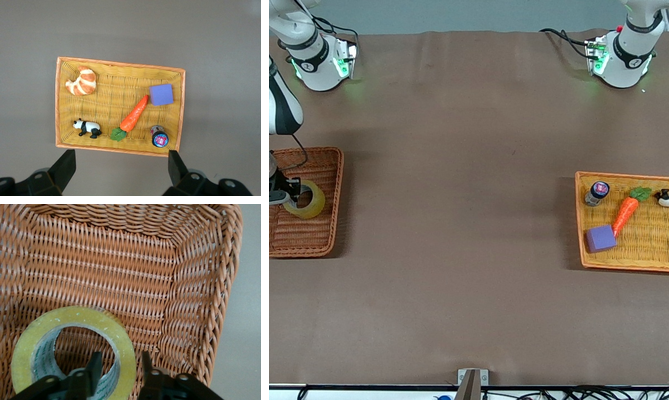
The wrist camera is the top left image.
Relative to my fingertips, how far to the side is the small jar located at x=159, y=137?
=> right 0.093 m
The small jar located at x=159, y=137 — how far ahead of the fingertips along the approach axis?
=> 0.303 m
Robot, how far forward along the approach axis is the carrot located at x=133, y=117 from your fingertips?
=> 0.353 m
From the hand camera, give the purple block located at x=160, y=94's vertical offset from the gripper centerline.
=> up 0.050 m
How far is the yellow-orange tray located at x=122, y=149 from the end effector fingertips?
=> 0.351 m
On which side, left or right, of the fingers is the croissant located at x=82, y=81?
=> left
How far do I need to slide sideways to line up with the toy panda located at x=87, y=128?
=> left 0.139 m
